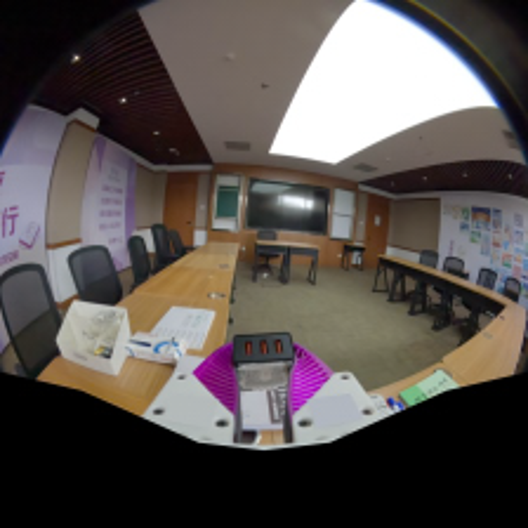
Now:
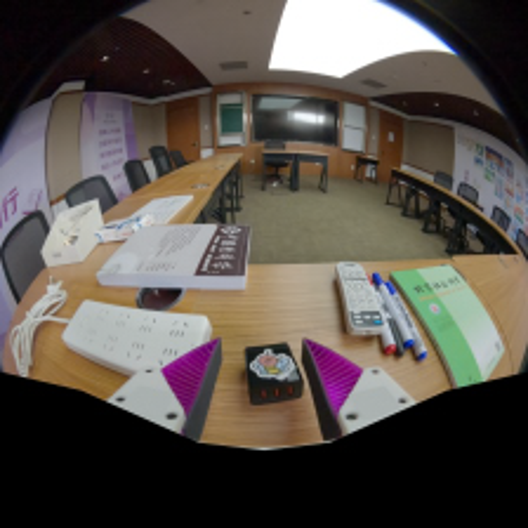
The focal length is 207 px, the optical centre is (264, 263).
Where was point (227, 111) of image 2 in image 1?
[224, 194]
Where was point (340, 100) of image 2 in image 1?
[332, 187]
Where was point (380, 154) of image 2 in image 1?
[366, 239]
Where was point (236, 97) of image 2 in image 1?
[234, 180]
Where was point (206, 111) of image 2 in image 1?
[204, 190]
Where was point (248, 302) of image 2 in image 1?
hidden
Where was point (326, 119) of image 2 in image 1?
[316, 207]
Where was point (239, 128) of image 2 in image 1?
[233, 212]
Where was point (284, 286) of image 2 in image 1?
hidden
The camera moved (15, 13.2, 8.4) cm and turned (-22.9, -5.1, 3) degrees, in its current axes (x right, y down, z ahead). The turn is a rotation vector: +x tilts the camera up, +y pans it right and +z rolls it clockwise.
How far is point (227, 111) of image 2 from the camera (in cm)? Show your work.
Match in image 1: (224, 194)
Lens distortion: too large to triangulate
Depth by eye ≈ 408.2 cm
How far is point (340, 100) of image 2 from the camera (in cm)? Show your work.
Match in image 1: (332, 187)
Lens distortion: too large to triangulate
Depth by eye ≈ 391.7 cm
